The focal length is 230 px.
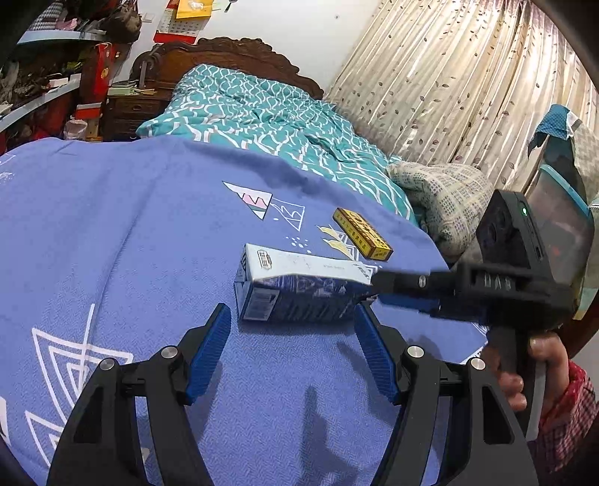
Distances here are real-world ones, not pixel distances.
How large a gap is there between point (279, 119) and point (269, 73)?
0.978m

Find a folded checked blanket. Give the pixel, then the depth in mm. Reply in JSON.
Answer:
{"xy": [441, 198], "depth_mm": 626}

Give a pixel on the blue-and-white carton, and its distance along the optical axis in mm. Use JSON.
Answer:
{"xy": [300, 286], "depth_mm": 165}

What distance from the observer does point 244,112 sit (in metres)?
1.026

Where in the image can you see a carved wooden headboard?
(224,56)

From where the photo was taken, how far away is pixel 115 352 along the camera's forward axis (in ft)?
0.342

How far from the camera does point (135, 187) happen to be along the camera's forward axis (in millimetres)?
235

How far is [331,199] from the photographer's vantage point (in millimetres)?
469

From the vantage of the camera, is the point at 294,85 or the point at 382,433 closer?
the point at 382,433

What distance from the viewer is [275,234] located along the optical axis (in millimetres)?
295

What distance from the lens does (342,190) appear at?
19.35 inches

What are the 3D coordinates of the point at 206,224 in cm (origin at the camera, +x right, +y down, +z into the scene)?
(-9.9, -3.0, 24.8)

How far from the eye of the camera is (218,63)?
4.444 ft

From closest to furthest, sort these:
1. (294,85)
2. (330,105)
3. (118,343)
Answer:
1. (118,343)
2. (294,85)
3. (330,105)

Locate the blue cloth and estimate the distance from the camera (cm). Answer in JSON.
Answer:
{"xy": [112, 231], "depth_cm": 16.9}

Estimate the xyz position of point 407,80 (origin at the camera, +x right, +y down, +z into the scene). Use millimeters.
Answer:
(885, -1323, 1246)

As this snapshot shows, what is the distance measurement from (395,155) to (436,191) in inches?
40.14

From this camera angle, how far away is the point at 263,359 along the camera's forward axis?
0.511 ft

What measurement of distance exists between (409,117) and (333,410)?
1.788m

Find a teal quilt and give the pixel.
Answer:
(269,119)

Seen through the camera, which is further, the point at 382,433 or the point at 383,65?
the point at 383,65

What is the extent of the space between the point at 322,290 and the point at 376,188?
1.944 feet
